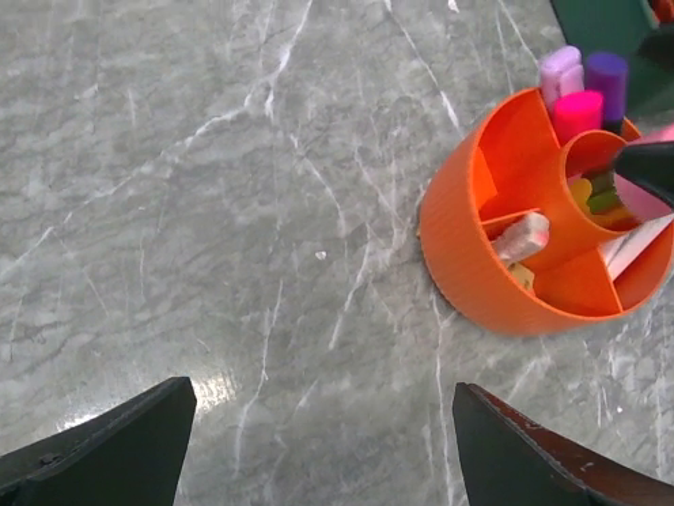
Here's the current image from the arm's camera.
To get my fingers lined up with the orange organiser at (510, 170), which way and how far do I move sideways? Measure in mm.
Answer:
Right: 115 mm.
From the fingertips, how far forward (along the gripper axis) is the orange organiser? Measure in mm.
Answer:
230 mm.
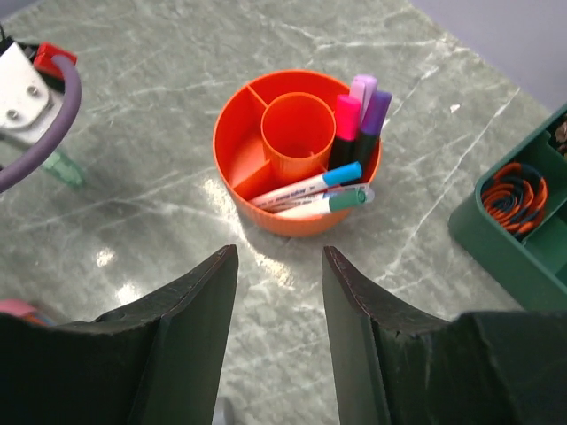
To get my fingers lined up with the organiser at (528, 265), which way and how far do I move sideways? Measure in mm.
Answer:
Right: 205 mm.
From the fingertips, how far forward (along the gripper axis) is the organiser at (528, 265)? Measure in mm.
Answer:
71 mm.
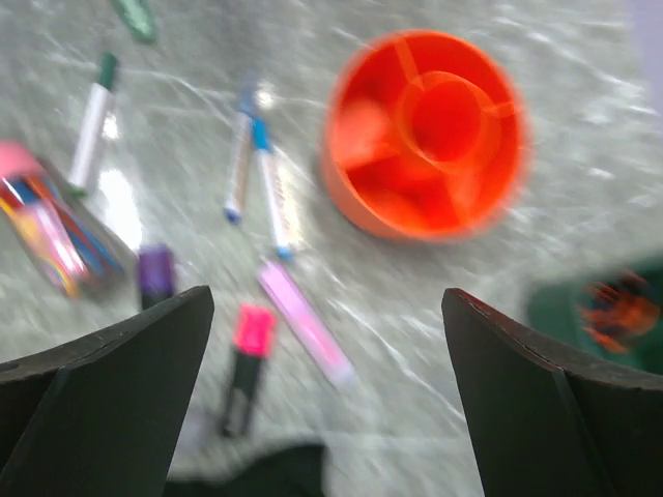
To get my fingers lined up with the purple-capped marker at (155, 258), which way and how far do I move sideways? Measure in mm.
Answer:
Left: 140 mm.
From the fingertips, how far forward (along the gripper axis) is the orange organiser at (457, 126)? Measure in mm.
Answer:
175 mm.
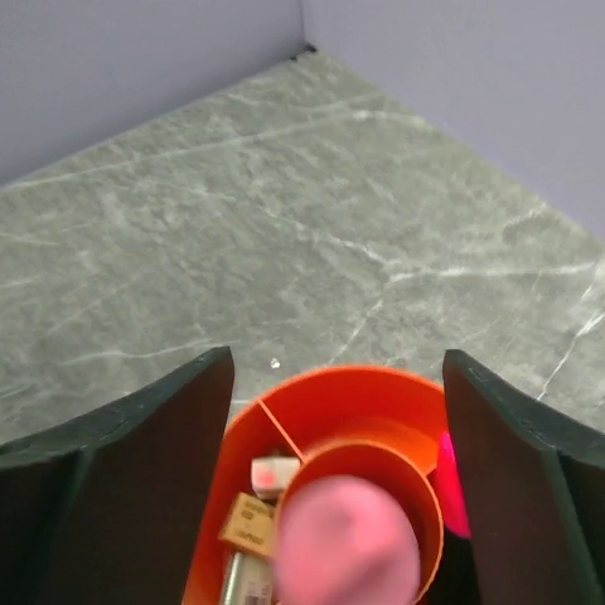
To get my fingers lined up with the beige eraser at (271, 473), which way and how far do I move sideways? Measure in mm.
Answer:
Left: 29 mm.
